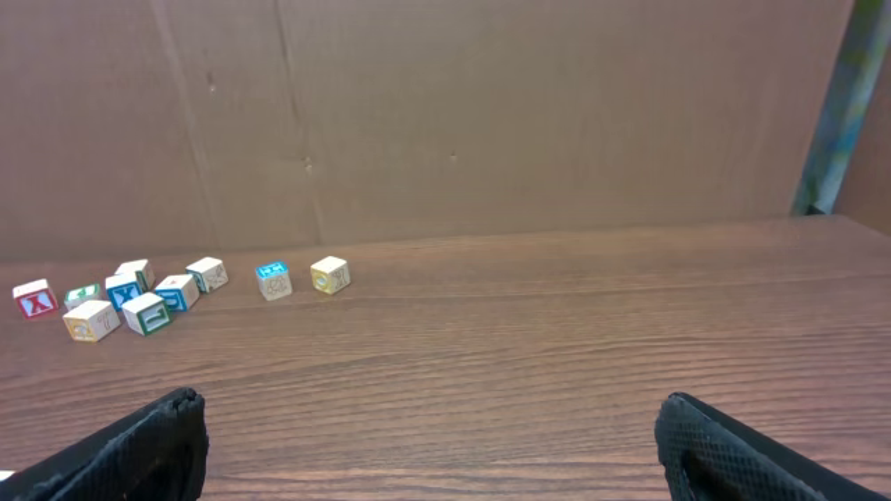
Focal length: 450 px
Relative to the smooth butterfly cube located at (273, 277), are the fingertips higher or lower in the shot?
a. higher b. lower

b

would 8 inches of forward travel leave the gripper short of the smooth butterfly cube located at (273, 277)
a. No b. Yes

b

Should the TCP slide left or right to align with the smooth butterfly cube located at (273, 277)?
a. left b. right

a

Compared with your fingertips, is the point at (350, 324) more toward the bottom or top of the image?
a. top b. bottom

a

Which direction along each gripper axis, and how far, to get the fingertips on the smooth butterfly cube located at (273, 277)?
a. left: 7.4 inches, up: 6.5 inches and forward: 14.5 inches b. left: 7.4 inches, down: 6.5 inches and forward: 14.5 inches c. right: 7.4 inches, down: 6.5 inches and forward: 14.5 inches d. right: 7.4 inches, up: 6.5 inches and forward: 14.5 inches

b

